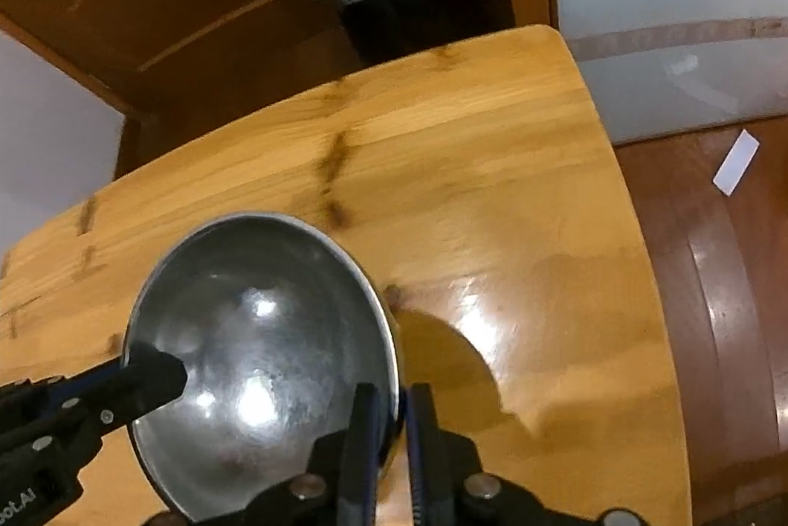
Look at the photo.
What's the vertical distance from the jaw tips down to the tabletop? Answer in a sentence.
The tips are 10.6 centimetres up.
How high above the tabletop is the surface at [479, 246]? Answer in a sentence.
Its height is 0.0 centimetres.
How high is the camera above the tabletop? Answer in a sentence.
The camera is at 23.3 centimetres.
